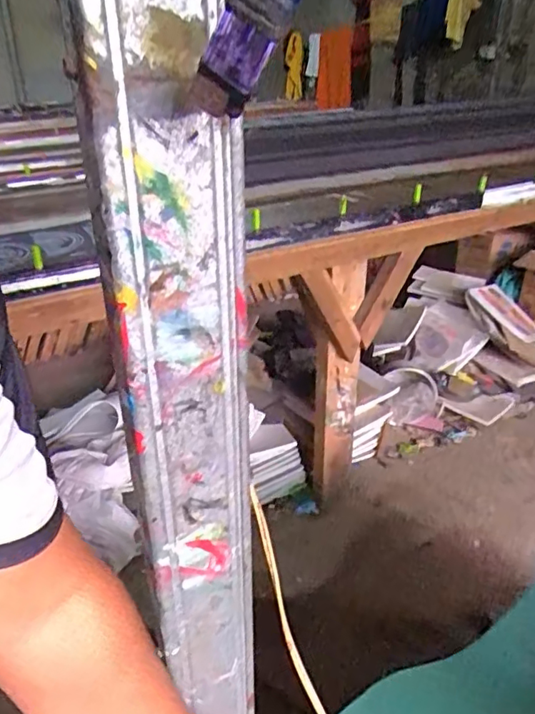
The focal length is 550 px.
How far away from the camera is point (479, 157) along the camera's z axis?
5.795 ft

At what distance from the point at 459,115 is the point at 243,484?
5.340 ft

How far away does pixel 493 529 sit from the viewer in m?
1.378

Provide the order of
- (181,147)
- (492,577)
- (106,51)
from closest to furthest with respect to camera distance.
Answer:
(106,51) → (181,147) → (492,577)

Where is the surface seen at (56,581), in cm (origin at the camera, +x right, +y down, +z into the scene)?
(-13.5, 14.3, 34.5)

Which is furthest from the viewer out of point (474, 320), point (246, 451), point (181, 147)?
point (474, 320)

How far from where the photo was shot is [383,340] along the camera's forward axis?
6.365 ft

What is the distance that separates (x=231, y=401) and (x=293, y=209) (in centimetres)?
103.4

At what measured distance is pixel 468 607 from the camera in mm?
1307

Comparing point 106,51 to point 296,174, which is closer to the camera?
point 106,51

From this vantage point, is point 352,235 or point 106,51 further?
point 352,235

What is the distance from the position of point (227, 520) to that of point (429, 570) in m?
1.152

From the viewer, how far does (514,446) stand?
1.593 m

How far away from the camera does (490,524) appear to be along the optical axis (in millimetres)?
1385

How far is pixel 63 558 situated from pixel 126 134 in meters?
0.259

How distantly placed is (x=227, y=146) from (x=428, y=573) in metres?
1.331

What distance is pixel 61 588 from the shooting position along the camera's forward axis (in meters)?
0.349

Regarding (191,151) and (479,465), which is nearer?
(191,151)

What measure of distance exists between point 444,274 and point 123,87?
2.004m

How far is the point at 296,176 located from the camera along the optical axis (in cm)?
156.6

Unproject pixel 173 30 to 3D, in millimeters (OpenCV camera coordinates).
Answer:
(-41, -143, 245)

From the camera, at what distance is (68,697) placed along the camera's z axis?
1.158 feet

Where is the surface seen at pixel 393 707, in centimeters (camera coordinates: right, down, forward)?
(13.0, 36.4, 57.7)
